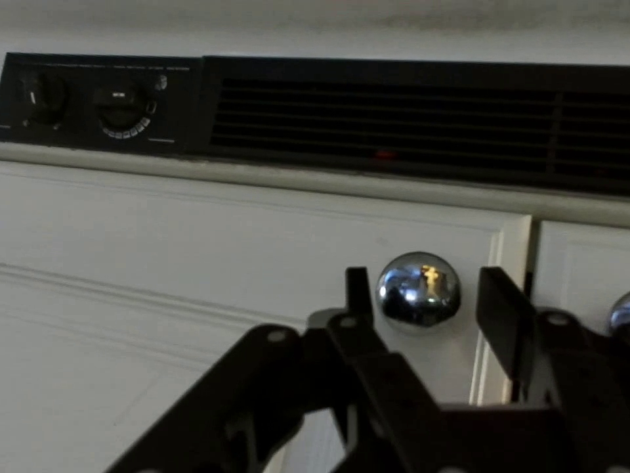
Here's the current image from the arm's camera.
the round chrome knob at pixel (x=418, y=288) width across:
3 cm.
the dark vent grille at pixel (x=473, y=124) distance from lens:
20 cm.
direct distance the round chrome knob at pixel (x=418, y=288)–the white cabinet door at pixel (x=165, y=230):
13 cm.
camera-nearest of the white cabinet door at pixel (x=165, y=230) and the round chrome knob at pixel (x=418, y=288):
The round chrome knob.
